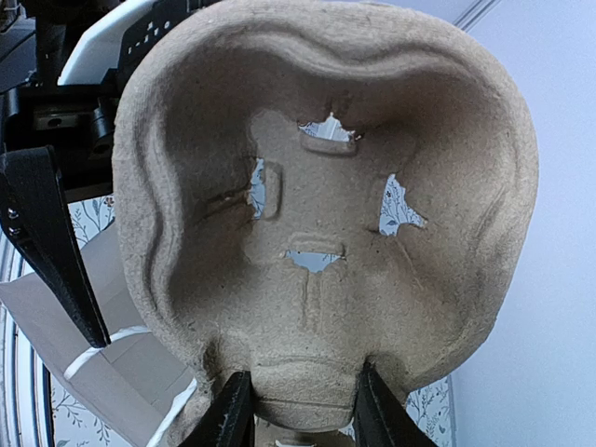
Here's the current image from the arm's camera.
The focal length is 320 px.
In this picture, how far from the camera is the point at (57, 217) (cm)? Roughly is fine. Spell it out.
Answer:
eight centimetres
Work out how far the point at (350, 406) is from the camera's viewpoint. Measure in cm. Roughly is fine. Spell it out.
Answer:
eight centimetres
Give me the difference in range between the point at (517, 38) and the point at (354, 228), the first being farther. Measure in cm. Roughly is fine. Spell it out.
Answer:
thirty-nine centimetres
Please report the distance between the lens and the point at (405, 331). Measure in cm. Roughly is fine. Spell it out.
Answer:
nine centimetres
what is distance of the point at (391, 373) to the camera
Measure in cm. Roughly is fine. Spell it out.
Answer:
eight centimetres
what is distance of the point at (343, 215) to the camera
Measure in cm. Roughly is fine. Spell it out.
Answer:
ten centimetres
